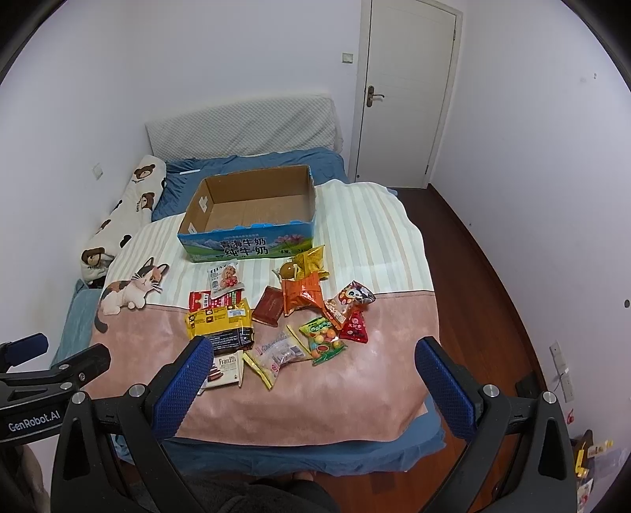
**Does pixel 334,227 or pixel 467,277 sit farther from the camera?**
pixel 467,277

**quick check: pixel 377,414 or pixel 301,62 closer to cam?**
pixel 377,414

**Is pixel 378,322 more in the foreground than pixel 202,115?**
yes

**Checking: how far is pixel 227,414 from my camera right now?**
14.9 inches

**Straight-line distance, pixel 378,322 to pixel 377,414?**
7.5 inches

